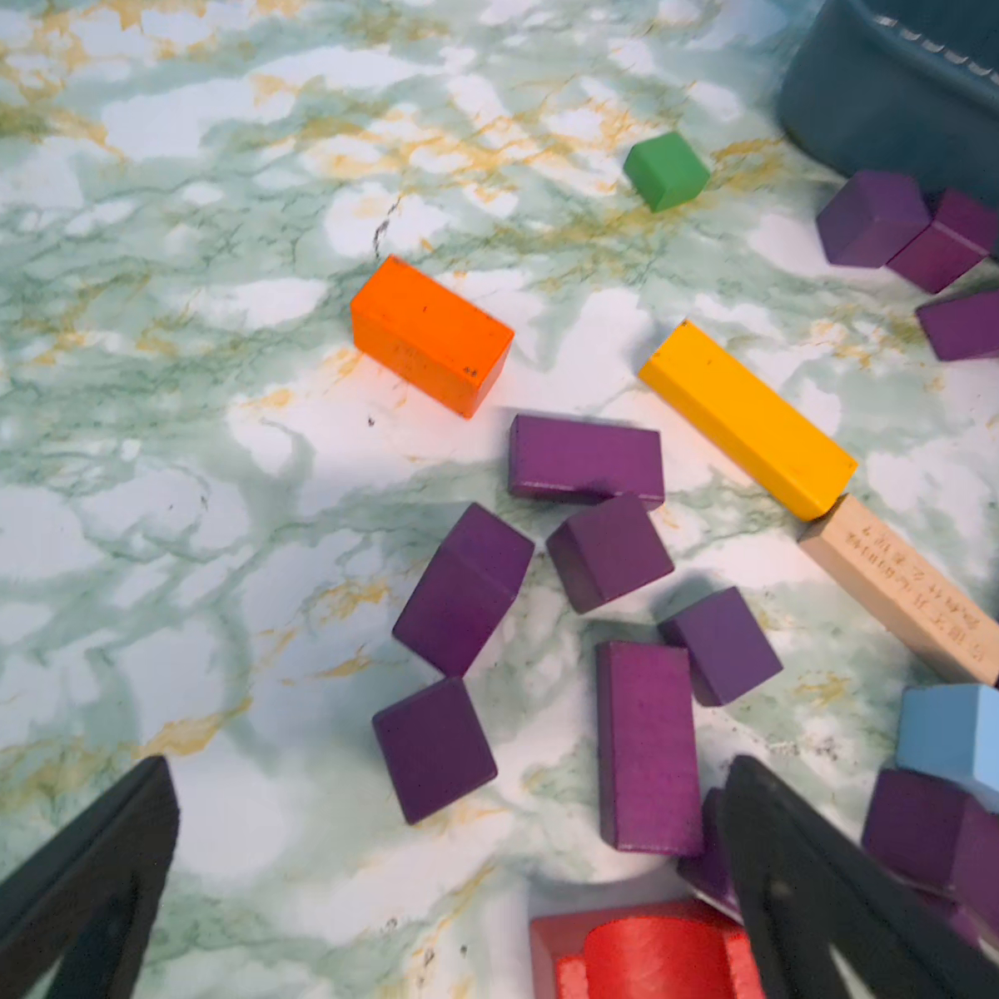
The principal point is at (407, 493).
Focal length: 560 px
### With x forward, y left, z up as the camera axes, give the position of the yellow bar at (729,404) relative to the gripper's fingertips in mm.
141, -123, 76

